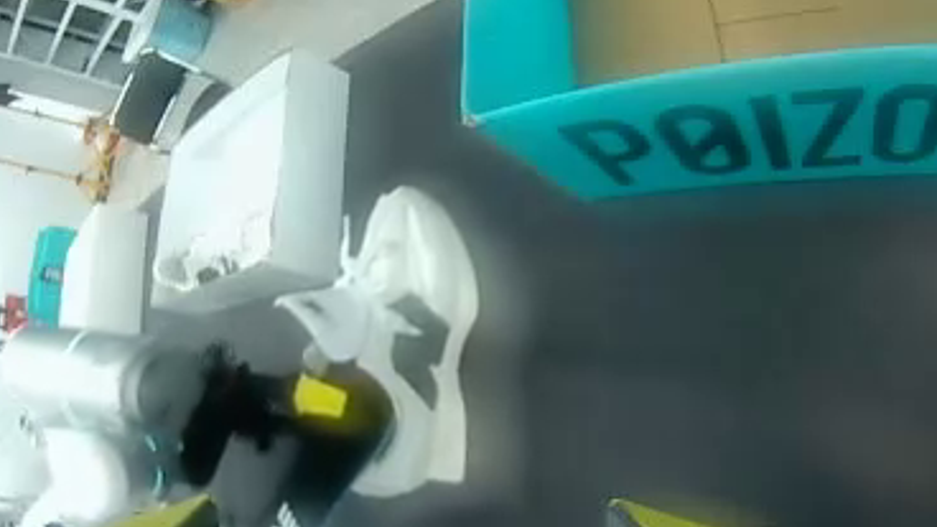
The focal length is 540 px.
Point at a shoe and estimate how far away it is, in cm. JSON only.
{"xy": [403, 301], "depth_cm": 46.5}
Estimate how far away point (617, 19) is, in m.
0.41
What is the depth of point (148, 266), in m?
1.14
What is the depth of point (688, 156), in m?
0.31
